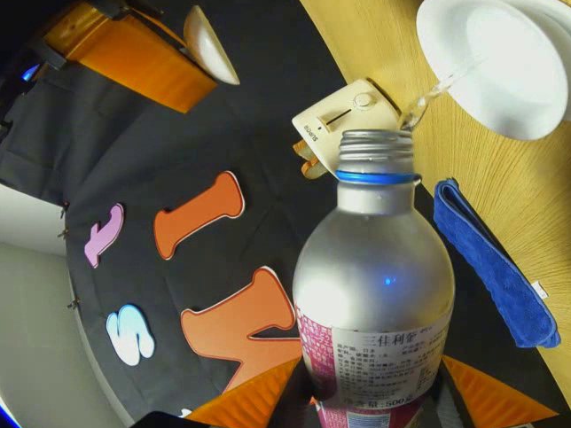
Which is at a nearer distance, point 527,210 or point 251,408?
point 251,408

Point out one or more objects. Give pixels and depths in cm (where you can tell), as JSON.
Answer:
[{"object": "silver metal water bottle", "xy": [373, 294]}, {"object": "folded blue cloth", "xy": [496, 273], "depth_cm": 33.9}, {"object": "white teacup", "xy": [502, 63]}]

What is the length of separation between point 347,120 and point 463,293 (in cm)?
45.6

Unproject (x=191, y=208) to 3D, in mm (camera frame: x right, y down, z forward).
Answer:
(-226, -19, 658)

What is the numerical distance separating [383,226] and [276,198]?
508 mm

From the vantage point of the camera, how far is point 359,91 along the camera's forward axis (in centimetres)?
46.7

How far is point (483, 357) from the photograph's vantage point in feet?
1.300

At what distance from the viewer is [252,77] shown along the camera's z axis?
0.564 metres

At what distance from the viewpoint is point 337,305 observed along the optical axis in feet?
0.275

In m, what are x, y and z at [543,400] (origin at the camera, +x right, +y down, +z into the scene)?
(0.513, 0.453, 0.278)

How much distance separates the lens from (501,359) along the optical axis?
0.377m

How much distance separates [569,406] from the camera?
0.734ft

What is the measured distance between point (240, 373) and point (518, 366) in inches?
25.38

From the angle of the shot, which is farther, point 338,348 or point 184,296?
point 184,296

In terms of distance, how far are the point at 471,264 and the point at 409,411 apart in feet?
1.587

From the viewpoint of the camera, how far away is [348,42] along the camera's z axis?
476mm

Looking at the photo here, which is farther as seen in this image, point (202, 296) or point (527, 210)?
point (202, 296)

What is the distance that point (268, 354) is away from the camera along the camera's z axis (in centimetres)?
58.4
